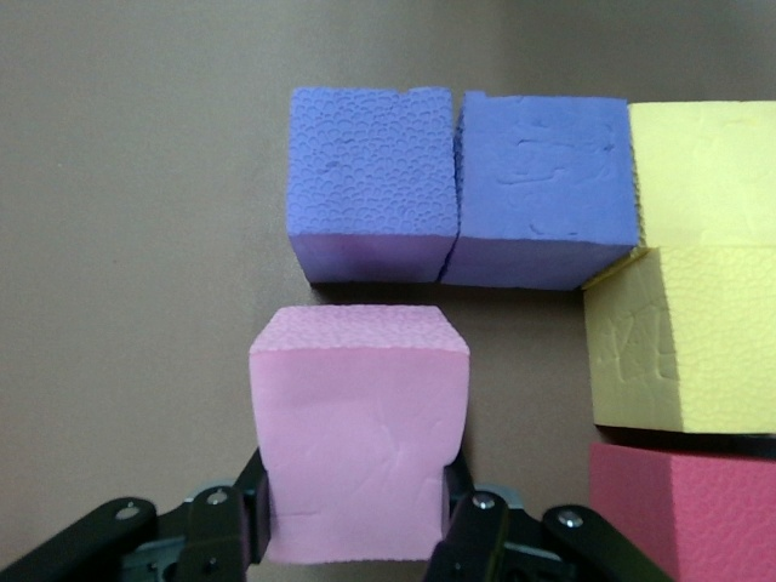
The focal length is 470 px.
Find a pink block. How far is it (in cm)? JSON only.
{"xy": [359, 387], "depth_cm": 12.4}
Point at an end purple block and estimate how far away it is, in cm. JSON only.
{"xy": [372, 206], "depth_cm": 16.1}
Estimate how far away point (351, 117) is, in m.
0.169
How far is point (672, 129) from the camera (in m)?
0.170
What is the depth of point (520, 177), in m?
0.165
